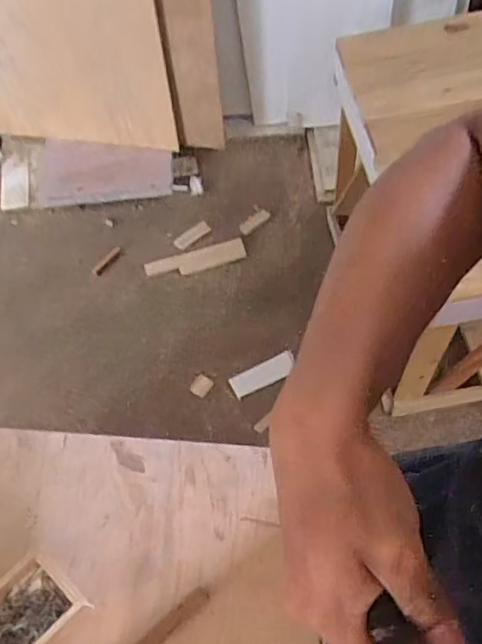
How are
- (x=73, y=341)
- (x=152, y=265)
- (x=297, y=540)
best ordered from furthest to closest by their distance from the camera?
(x=152, y=265), (x=73, y=341), (x=297, y=540)

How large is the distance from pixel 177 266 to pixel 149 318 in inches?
8.46

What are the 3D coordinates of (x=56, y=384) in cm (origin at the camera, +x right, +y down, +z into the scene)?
(-57.1, 20.1, 171.2)

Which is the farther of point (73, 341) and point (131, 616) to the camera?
point (73, 341)

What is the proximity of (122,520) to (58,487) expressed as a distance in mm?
91

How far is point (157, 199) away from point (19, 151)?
2.141 feet

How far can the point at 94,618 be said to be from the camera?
2.034 ft

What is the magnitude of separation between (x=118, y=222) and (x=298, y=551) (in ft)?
6.015

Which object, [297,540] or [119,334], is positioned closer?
[297,540]

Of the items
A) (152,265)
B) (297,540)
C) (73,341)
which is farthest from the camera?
(152,265)

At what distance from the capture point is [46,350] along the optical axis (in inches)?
67.21

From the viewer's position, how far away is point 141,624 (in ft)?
2.040

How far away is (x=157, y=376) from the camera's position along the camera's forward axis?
1755 millimetres

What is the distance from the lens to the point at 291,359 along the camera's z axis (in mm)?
1595

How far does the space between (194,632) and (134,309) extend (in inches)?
51.60

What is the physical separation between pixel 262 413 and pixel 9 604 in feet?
3.322

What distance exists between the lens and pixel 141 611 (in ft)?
2.071

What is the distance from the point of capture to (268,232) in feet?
5.770

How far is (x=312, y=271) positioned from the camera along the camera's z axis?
1.790 metres

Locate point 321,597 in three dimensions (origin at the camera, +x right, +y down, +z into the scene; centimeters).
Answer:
(3.8, 13.1, 24.2)

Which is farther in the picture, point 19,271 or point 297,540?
point 19,271

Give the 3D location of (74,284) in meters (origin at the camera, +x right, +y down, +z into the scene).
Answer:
(-0.527, -0.105, 1.823)

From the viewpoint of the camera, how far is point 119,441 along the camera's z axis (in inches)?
29.08
